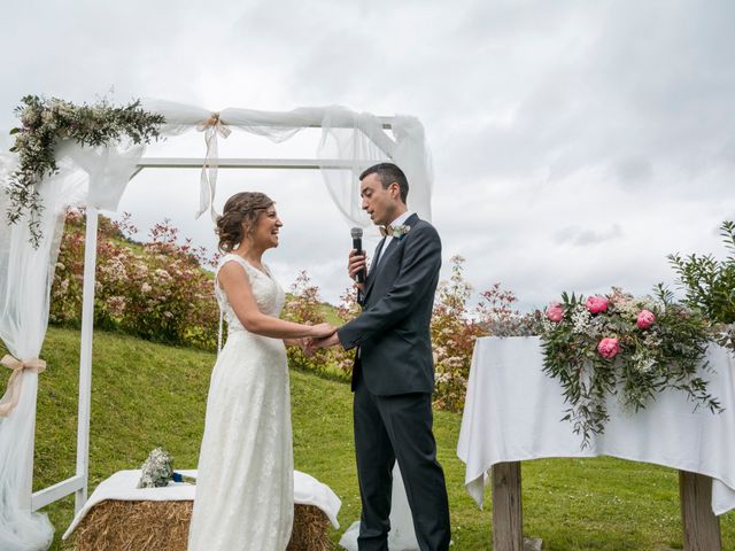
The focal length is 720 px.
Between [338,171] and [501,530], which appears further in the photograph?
[338,171]

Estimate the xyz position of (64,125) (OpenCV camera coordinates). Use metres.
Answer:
(-1.88, -0.93, 4.44)

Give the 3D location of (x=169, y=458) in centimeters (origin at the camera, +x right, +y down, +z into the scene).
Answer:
(-112, 104, 405)

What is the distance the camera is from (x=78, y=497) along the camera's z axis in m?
4.79

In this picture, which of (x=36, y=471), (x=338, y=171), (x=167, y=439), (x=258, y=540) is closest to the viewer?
(x=258, y=540)

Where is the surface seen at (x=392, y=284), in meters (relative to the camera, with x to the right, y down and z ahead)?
(0.11, 0.04, 3.26)

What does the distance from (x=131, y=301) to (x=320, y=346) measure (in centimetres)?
693

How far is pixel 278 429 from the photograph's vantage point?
3158 mm

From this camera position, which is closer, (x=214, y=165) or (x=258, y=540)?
(x=258, y=540)

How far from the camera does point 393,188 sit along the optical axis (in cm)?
339

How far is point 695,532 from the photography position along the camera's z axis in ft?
11.3

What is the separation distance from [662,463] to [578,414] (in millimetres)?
421

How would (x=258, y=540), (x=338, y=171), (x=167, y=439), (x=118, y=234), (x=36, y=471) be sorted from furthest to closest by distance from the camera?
(x=118, y=234) → (x=167, y=439) → (x=36, y=471) → (x=338, y=171) → (x=258, y=540)

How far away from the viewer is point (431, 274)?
3195mm

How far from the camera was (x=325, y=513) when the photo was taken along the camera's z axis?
3.81 m

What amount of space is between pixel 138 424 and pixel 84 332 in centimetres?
352

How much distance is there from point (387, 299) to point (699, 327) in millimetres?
1391

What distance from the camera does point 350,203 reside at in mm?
4359

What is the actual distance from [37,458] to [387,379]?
5044 millimetres

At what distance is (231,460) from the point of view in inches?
119

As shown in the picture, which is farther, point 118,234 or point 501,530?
point 118,234

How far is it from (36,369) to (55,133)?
1.46 metres

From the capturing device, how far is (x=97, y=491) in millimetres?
3898
